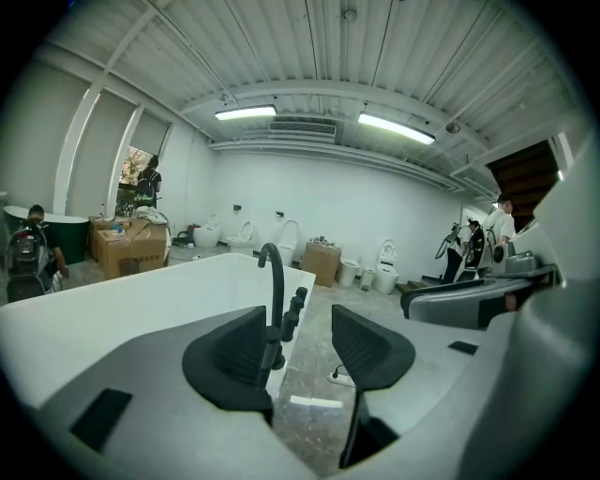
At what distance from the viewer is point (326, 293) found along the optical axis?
280.6 centimetres

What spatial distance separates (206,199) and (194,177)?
942 mm

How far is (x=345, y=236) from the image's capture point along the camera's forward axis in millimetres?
4052

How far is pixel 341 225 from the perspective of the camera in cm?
405.8

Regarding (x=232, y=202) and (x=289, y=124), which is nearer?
(x=289, y=124)

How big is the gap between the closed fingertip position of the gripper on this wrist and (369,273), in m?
3.657

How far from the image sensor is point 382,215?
386.9 centimetres

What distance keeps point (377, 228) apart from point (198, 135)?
652.0cm

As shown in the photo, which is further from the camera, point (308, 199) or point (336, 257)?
point (308, 199)

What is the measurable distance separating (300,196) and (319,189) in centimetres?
59.8

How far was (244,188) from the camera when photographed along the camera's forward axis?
447.8cm

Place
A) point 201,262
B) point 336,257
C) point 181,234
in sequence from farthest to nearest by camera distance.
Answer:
point 181,234 > point 336,257 > point 201,262

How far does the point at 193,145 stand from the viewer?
3.489 meters

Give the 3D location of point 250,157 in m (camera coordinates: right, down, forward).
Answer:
(-1.848, -2.669, 4.401)

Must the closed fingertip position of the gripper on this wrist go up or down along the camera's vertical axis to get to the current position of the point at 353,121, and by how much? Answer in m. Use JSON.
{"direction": "up", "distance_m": 2.693}

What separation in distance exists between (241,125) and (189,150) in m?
1.869

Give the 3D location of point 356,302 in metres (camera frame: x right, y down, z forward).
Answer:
(1.076, 1.387, 2.632)

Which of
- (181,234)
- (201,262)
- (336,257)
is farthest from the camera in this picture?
(181,234)

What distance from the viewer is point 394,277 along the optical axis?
320.0 cm

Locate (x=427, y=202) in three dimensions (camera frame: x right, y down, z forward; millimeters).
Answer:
(3987, -1020, 3644)

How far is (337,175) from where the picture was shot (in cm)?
401.9

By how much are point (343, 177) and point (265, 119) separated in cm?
281.2

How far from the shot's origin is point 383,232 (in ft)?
12.748

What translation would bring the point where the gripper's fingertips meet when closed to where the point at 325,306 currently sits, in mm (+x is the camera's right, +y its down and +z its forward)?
(378, 1215, 2223)

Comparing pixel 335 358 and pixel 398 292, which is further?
pixel 398 292

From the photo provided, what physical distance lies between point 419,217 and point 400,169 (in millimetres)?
1622

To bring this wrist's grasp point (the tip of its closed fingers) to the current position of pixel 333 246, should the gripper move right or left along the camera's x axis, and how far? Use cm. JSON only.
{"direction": "right", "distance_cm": 71.1}
